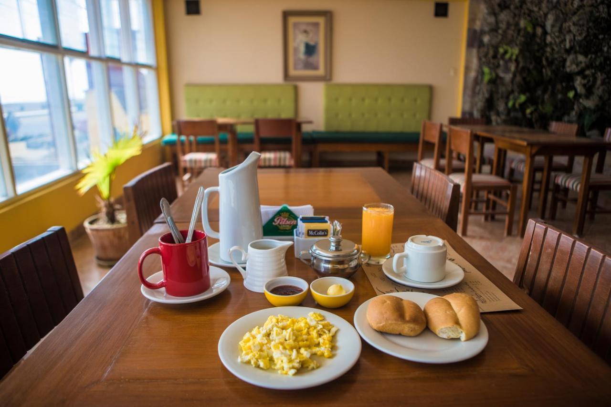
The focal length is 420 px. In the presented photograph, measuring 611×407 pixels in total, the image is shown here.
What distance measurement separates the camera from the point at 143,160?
4805 millimetres

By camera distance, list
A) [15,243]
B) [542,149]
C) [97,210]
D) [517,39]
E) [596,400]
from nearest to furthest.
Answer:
[596,400] → [15,243] → [542,149] → [97,210] → [517,39]

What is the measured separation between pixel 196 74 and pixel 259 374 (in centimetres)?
567

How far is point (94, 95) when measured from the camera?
3.83m

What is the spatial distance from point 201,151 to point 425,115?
312cm

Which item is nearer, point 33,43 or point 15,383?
point 15,383

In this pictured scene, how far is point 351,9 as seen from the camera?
5.55 meters

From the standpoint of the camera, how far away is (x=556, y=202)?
3.47 meters

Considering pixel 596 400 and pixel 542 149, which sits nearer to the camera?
pixel 596 400

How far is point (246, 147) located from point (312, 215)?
13.2 ft

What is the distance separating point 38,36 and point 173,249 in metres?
2.85

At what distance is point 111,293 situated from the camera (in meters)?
0.88

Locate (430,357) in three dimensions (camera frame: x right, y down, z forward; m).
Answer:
(0.19, 0.23, 0.64)

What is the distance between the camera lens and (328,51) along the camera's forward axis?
18.5 ft

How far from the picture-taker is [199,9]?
5480 millimetres

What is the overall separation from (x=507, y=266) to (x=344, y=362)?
2.36 m

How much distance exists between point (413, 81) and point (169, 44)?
3.36m

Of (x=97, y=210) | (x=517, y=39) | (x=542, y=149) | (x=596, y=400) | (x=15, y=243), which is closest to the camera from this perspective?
(x=596, y=400)

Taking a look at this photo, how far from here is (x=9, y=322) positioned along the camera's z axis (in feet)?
2.74

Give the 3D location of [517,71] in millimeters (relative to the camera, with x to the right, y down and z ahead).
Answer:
(2623, -1628, 5176)

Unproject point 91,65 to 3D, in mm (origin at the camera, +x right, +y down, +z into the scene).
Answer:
(-1919, -1244, 3762)

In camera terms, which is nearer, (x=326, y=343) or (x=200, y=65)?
(x=326, y=343)

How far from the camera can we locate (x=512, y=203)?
3.15 meters
